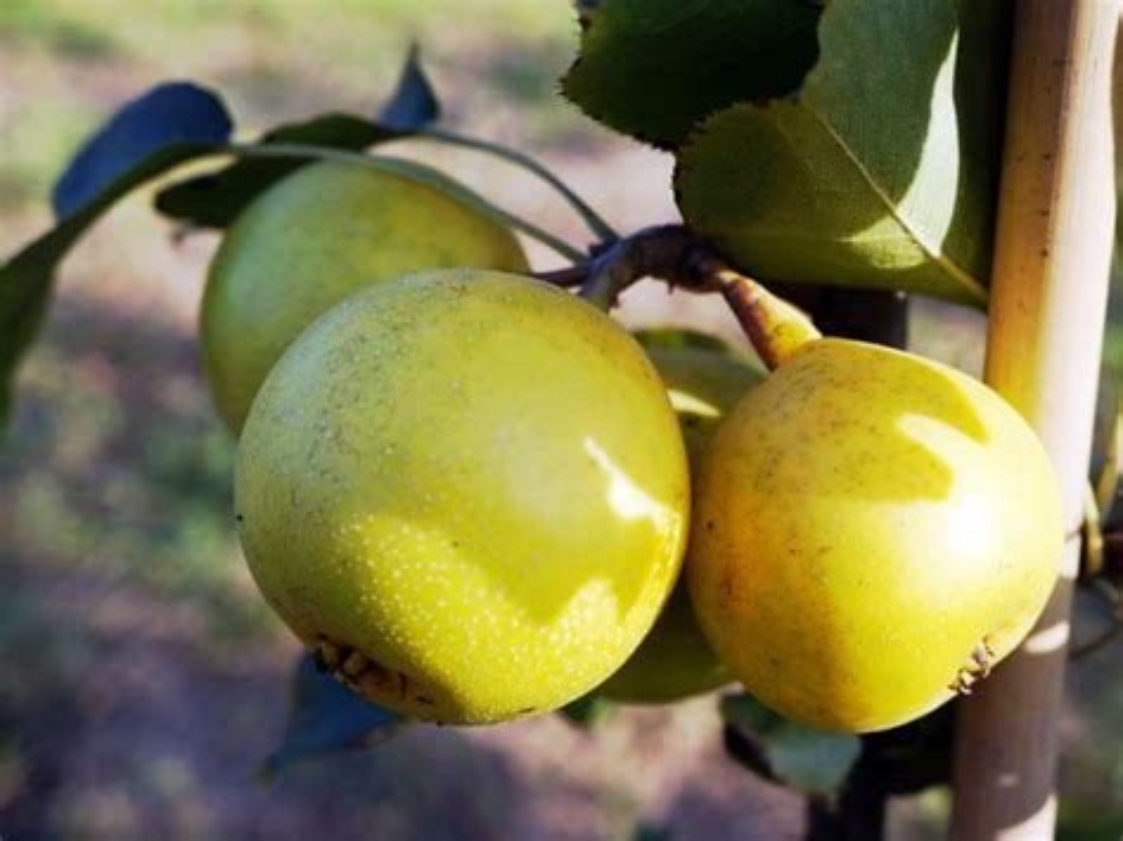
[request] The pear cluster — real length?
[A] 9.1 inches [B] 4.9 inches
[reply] [B] 4.9 inches
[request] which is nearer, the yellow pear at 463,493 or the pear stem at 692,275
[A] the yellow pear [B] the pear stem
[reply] [A] the yellow pear
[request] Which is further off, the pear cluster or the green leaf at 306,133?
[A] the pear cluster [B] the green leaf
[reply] [B] the green leaf
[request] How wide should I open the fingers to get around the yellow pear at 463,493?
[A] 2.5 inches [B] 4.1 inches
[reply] [A] 2.5 inches
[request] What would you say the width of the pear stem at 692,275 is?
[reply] 0.3 inches
